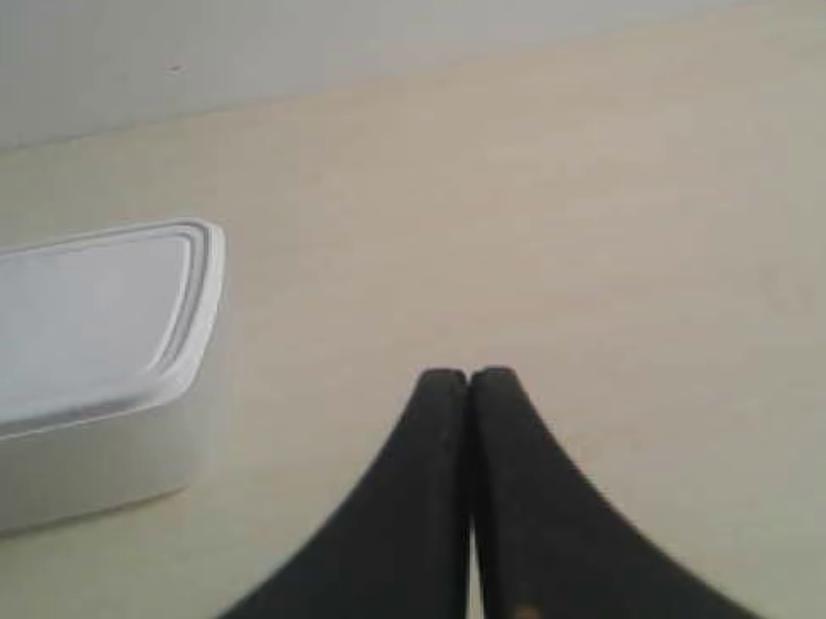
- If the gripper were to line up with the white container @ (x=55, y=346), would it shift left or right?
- left
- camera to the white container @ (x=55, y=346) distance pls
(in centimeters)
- 35.1 centimeters
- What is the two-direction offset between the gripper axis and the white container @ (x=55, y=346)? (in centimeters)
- left: 16.7 centimeters / down: 10.8 centimeters
